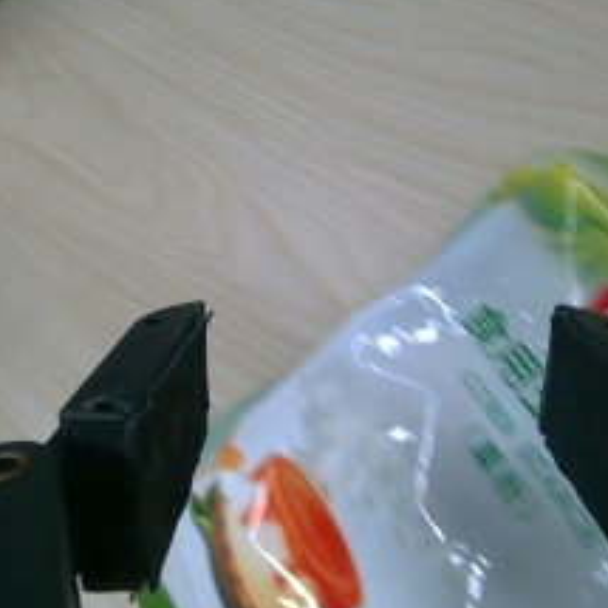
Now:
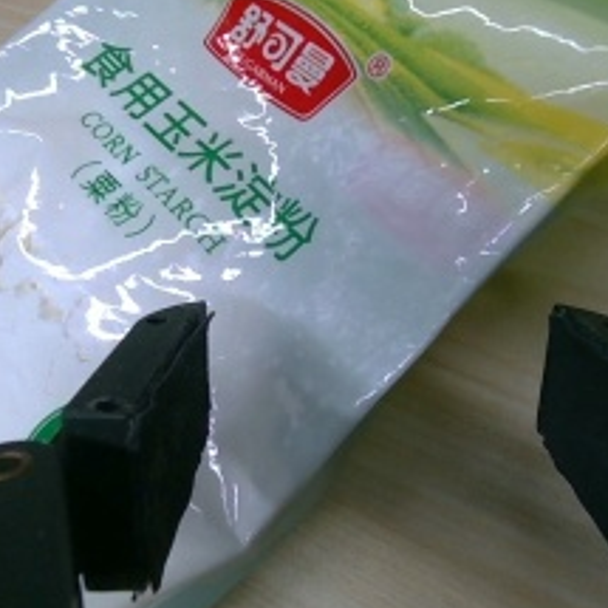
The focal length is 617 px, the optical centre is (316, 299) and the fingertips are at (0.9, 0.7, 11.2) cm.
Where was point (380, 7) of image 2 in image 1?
out of view
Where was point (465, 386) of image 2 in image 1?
out of view
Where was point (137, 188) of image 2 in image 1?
[520, 466]
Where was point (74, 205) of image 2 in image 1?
[465, 470]
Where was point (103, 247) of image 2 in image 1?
[496, 523]
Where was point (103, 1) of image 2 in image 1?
[484, 264]
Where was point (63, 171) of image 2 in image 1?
[451, 431]
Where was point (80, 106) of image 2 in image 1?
[461, 363]
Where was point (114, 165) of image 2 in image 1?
[497, 435]
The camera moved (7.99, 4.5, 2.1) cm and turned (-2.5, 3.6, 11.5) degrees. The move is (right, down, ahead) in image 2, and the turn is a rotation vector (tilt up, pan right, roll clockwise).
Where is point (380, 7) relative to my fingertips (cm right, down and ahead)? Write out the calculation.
Match in image 1: out of view, so can't triangulate
Depth by eye ≈ 12.1 cm
Right of the camera = (x − centre x) × depth / focal length = (380 − 316) × 12.1 / 617 = 1.3 cm
Down from the camera = (y − centre y) × depth / focal length = (7 − 299) × 12.1 / 617 = -5.7 cm
Offset = (right, down, depth) − fingertips = (1.3, -5.7, 12.1) − (0.9, 0.7, 11.2) = (0.4, -6.4, 0.9) cm
Between the fingers? no
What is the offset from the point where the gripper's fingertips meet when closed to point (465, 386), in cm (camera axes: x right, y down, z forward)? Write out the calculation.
Match in image 1: out of view, so can't triangulate
Depth by eye ≈ 13.8 cm
Right of the camera = (x − centre x) × depth / focal length = (465 − 316) × 13.8 / 617 = 3.3 cm
Down from the camera = (y − centre y) × depth / focal length = (386 − 299) × 13.8 / 617 = 1.9 cm
Offset = (right, down, depth) − fingertips = (3.3, 1.9, 13.8) − (0.9, 0.7, 11.2) = (2.4, 1.2, 2.6) cm
Between the fingers? no
